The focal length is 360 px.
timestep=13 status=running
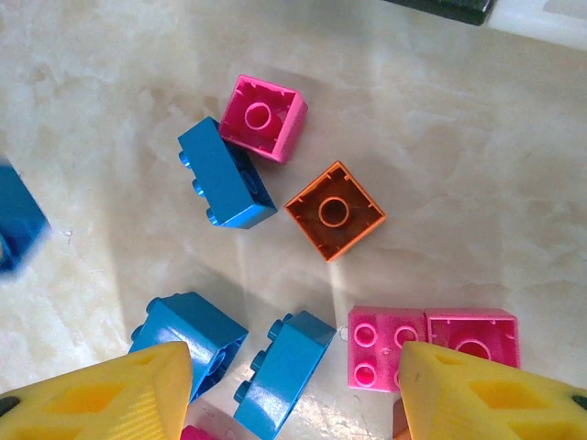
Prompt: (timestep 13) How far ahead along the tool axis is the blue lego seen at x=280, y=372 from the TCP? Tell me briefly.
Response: Estimated 3.7 cm.

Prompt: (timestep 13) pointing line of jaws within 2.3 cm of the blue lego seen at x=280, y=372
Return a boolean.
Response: False

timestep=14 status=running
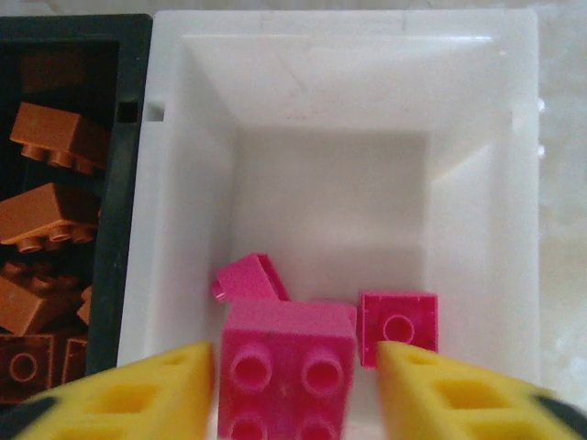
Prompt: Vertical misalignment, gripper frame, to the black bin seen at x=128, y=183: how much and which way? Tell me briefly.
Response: The black bin seen at x=128, y=183 is 3.5 cm up.

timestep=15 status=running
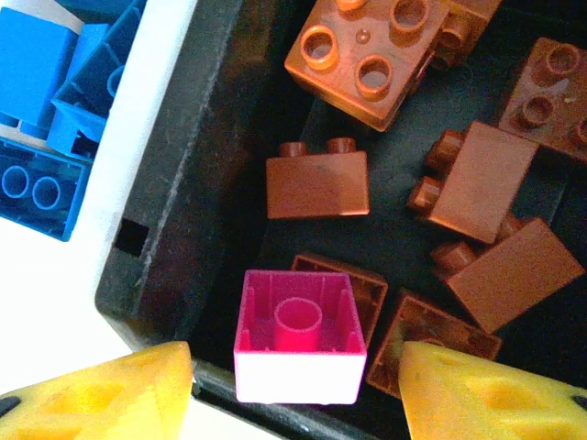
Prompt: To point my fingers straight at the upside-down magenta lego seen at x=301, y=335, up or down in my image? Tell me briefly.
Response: Should be up.

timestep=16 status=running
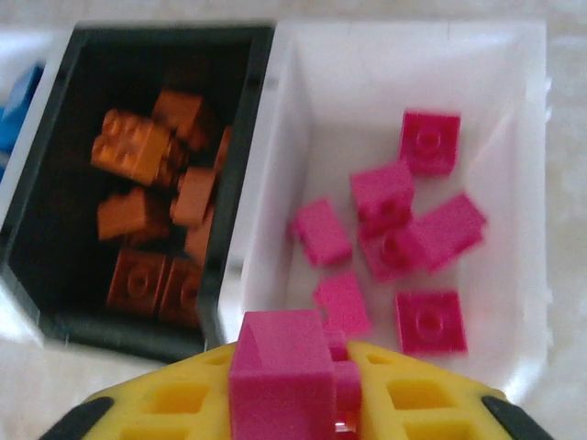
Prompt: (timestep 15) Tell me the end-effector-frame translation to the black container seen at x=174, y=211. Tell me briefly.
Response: 2.5 cm to the left, 4.2 cm up and 0.0 cm forward.

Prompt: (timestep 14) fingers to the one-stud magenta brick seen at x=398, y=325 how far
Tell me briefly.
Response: The gap is 7.5 cm.

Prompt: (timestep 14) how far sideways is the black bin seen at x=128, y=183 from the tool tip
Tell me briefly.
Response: Maybe 5.2 cm to the left.

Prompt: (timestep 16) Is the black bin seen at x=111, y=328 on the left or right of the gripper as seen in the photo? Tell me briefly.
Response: That's left.

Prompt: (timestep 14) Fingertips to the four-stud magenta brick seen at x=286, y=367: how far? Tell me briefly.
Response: About 1.5 cm straight-line.

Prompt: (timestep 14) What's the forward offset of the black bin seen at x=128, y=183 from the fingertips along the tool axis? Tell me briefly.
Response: 3.9 cm.

